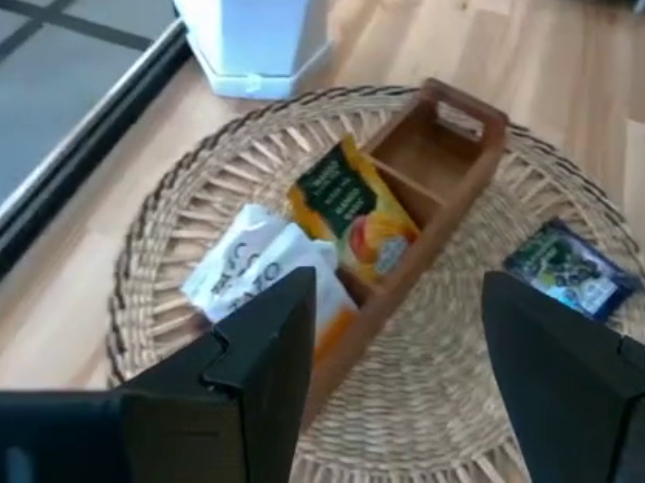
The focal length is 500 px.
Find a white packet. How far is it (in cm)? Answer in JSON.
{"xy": [259, 225], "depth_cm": 27.5}
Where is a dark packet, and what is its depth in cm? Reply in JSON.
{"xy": [557, 263], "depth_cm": 35.3}
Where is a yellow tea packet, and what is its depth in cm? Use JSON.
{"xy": [348, 212], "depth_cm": 31.7}
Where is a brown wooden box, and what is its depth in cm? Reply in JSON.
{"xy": [433, 160], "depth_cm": 40.6}
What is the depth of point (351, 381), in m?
0.306
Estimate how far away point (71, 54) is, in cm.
181.6
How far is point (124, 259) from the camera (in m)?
0.350
